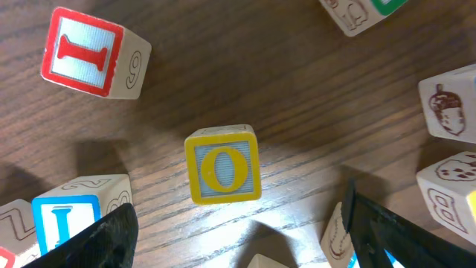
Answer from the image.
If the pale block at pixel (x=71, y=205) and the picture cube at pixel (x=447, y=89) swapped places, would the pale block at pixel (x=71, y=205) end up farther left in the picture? no
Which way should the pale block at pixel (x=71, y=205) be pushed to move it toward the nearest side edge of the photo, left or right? left
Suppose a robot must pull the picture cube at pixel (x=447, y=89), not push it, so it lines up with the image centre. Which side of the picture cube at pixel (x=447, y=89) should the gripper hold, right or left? left
